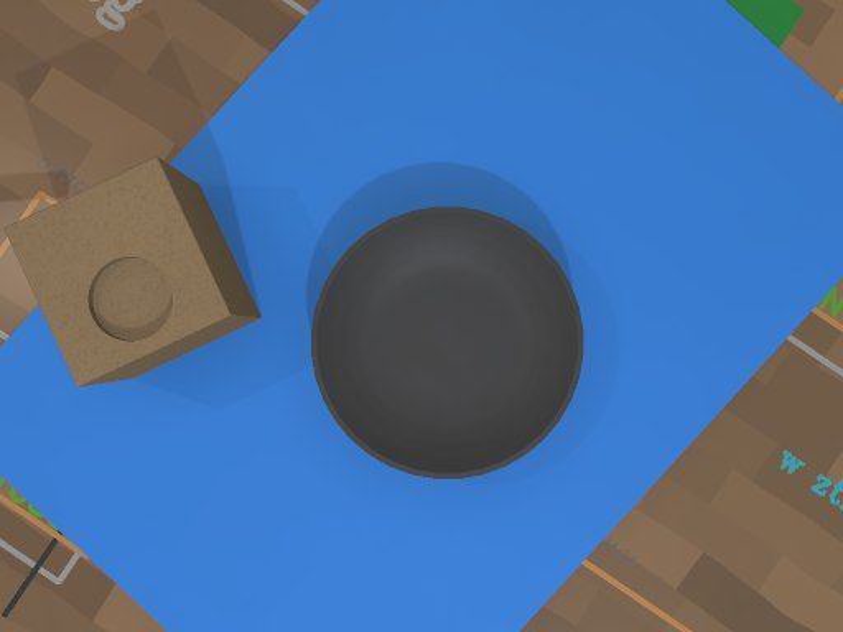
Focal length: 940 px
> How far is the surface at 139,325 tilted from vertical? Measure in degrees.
90°
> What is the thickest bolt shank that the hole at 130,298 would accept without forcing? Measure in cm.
3.7 centimeters
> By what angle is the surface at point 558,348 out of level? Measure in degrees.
43°
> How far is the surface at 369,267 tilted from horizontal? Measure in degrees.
40°
